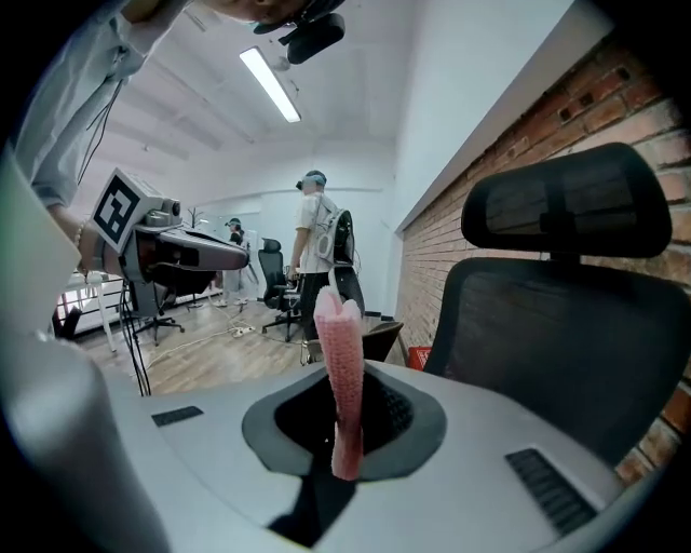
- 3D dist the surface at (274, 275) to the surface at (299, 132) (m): 2.96
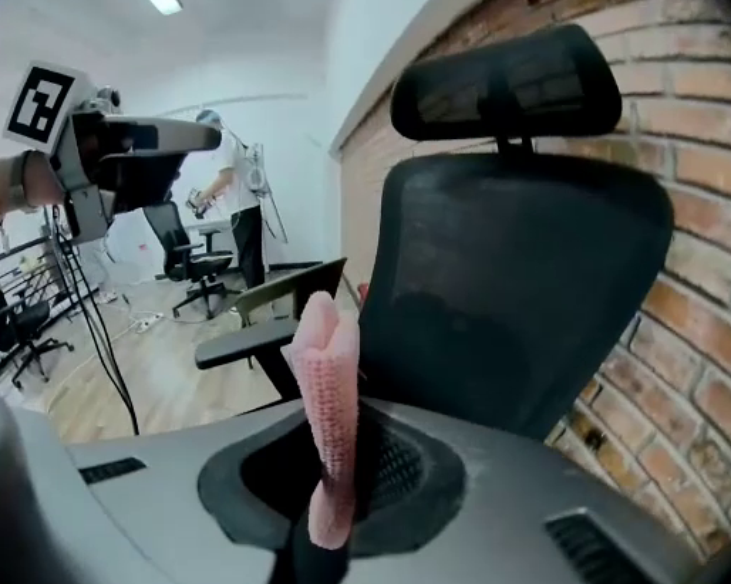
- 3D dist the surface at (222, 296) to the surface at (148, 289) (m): 1.43
